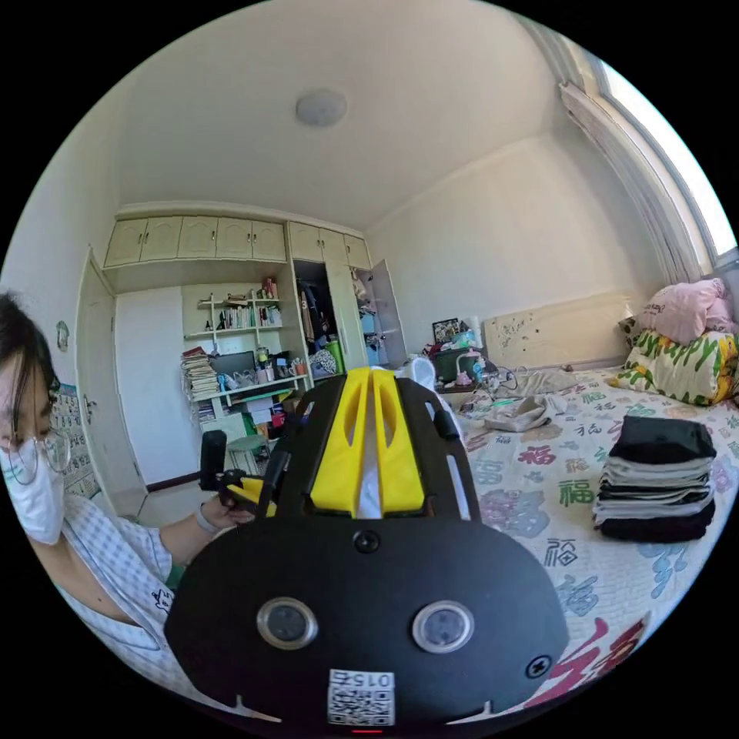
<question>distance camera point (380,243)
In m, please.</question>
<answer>2.75</answer>
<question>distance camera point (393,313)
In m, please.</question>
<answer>2.82</answer>
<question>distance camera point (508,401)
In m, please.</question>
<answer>1.21</answer>
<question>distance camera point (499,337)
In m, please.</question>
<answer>1.87</answer>
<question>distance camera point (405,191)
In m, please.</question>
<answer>2.11</answer>
